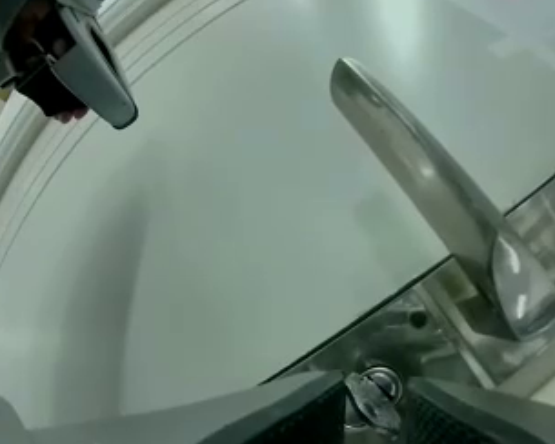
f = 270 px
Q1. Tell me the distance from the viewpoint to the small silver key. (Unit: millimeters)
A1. approx. 119 millimetres

